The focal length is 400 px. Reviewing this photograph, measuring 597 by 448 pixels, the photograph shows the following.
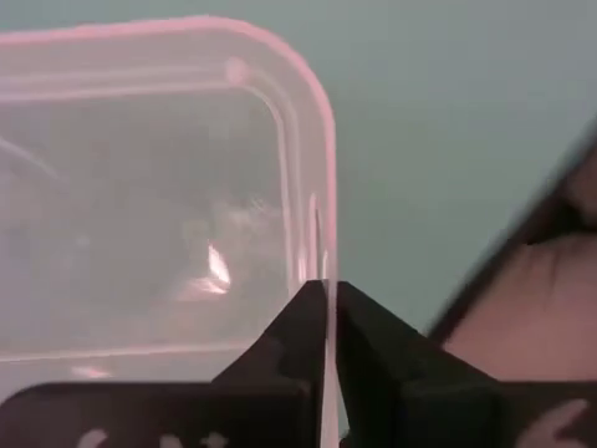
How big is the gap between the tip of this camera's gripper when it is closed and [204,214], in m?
0.109

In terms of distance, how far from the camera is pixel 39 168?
0.590 ft

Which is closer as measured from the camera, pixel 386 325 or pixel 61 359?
pixel 386 325

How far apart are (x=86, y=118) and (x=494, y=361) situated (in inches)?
18.84

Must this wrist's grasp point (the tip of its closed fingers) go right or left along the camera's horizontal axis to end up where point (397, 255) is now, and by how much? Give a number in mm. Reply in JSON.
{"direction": "right", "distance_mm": 54}

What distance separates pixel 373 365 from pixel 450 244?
0.701ft

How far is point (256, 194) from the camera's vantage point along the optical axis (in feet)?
0.665

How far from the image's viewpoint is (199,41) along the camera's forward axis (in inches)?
7.14

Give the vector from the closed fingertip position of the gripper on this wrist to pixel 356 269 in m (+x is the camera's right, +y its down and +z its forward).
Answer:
(0.027, 0.008, 0.141)

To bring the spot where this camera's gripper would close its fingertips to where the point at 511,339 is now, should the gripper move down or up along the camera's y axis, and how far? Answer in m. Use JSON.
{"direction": "down", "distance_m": 0.114}

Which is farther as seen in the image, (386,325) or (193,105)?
(193,105)

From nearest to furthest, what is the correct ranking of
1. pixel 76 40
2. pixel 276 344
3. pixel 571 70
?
pixel 276 344 → pixel 76 40 → pixel 571 70

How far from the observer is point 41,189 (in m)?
0.183

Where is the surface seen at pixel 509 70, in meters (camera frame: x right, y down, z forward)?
(0.122, -0.089, 0.234)

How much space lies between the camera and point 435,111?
0.230m

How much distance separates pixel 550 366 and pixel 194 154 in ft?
1.539

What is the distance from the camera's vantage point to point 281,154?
20.1 centimetres

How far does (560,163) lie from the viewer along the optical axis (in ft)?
0.871

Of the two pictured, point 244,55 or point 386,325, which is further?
point 244,55

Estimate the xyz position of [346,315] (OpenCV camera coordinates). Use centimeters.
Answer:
(1.0, 1.9, 8.4)

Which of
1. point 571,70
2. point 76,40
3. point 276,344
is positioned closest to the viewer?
point 276,344

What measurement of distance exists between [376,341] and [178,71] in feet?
0.521

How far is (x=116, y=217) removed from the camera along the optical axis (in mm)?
193

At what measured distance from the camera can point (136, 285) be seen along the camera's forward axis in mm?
203

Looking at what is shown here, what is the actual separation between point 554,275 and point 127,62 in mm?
503

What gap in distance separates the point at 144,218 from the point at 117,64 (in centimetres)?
7.1

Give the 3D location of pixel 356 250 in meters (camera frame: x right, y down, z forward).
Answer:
(0.035, 0.016, 0.246)
